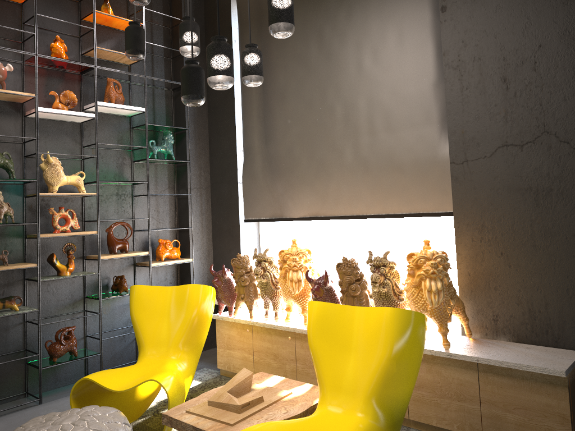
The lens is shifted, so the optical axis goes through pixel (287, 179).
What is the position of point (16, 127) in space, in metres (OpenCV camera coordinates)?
(-2.23, -0.43, 4.09)

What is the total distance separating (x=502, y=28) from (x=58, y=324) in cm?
410

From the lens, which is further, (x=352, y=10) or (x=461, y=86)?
(x=352, y=10)

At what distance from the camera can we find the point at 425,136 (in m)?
3.69

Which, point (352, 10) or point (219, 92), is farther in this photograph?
point (219, 92)

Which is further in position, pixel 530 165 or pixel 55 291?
pixel 55 291

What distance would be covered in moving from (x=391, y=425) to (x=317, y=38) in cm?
317

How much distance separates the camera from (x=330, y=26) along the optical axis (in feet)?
14.1

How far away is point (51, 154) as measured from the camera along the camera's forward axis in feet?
14.1

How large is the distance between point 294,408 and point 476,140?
1.98m

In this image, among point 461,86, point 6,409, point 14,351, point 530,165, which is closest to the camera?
point 530,165

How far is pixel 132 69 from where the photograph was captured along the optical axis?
494 centimetres

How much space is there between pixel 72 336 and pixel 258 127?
2471mm

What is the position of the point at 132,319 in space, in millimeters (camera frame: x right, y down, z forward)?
(-1139, 1024, 3644)

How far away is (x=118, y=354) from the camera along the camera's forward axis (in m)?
4.60

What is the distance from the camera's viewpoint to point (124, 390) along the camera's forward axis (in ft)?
9.75

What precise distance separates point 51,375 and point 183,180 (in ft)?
6.93

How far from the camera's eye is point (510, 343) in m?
3.01

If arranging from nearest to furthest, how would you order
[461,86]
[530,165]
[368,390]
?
[368,390] < [530,165] < [461,86]

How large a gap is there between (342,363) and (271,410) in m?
0.52

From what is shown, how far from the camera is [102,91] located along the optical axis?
15.4 feet

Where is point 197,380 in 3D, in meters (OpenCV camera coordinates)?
(-0.76, 1.69, 4.18)

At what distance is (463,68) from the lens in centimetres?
329
